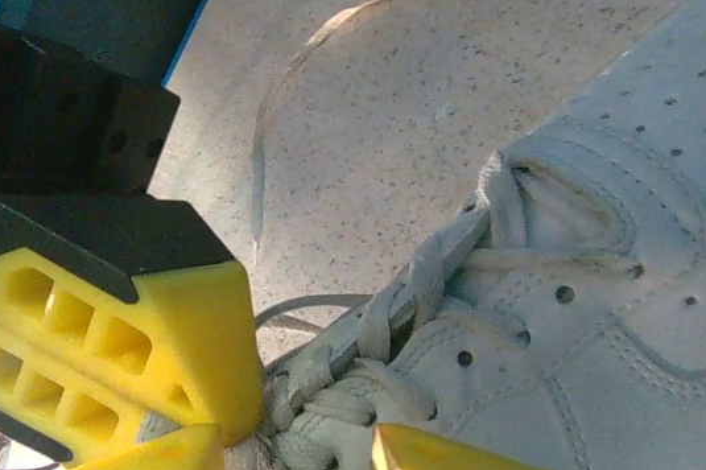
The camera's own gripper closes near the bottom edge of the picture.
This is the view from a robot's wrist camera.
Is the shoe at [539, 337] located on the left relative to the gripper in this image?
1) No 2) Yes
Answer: 1) No
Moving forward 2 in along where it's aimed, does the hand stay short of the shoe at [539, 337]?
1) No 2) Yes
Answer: 1) No
